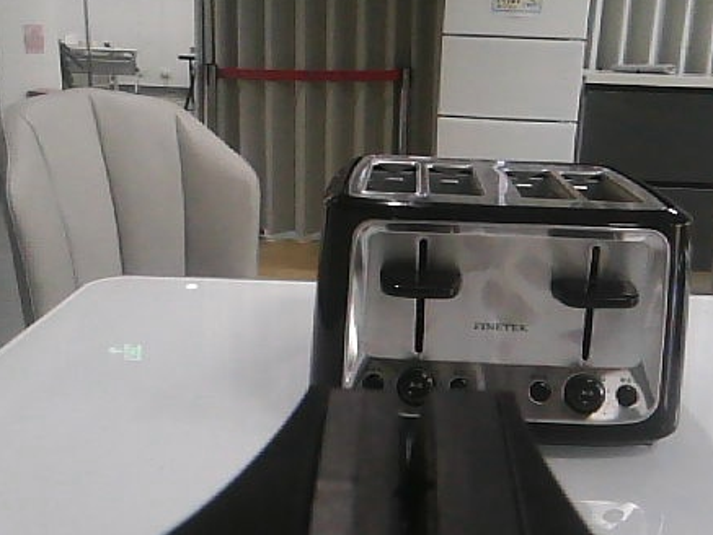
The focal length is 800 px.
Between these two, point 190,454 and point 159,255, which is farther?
point 159,255

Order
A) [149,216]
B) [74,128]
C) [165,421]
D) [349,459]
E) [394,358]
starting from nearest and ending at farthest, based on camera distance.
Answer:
[349,459] < [394,358] < [165,421] < [74,128] < [149,216]

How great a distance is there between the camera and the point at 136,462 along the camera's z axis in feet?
1.787

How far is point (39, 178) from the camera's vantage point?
57.05 inches

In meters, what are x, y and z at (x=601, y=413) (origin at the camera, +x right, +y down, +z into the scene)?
(0.168, 0.100, 0.541)

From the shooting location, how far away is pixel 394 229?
1.725 ft

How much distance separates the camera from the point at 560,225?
514 mm

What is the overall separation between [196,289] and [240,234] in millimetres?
781

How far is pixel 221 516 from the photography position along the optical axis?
0.084 metres

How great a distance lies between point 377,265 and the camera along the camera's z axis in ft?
1.752

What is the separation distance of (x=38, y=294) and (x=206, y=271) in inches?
14.16

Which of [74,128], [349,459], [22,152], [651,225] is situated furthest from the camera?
[74,128]

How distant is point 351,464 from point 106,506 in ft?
1.443

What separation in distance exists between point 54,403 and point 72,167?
992 mm

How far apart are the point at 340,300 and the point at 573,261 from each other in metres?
0.158

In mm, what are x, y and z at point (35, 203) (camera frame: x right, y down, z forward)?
(-552, -111, 1431)

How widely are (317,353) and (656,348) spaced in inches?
9.22

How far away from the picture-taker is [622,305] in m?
0.517

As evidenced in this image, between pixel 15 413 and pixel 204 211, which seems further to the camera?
pixel 204 211

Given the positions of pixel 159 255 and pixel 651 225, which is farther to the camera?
pixel 159 255

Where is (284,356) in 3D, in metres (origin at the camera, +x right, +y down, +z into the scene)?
(-0.064, 0.080, 0.724)

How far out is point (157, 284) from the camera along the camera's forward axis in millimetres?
922

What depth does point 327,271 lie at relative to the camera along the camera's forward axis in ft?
1.779
